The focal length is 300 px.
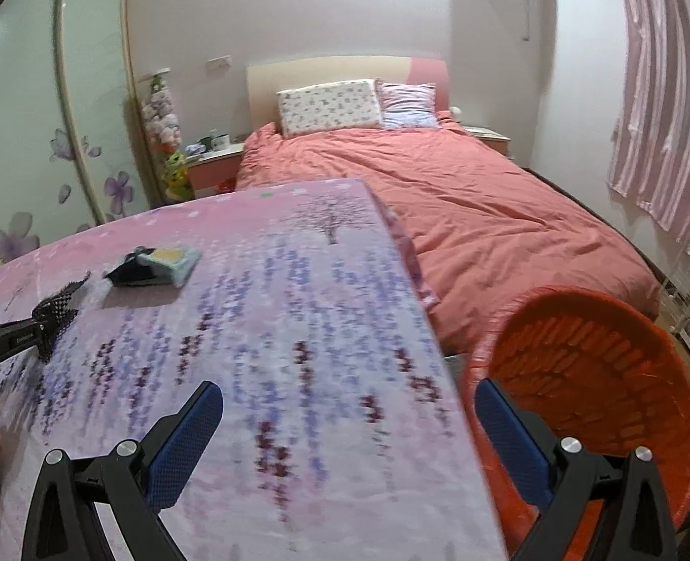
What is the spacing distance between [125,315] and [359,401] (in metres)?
0.24

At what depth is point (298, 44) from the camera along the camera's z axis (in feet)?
5.29

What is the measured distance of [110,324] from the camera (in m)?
0.23

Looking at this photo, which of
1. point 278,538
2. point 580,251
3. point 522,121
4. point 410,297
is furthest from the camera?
point 522,121

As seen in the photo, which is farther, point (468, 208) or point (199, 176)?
point (199, 176)

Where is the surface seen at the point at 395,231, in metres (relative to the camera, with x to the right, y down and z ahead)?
(0.056, -0.055, 0.339)

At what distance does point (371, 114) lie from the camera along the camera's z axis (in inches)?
70.62

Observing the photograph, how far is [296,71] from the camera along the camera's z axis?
5.539 ft

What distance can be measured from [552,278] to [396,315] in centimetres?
61.6

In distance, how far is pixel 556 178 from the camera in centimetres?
219.2

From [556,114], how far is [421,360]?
2975 millimetres

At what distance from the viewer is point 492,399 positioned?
9.3 cm

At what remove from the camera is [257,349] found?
0.21 metres

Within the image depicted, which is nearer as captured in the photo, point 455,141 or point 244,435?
point 244,435

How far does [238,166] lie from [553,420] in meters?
1.97

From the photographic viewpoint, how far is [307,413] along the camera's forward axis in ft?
0.56

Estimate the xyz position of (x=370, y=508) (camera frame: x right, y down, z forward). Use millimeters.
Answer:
(13, 117, 125)
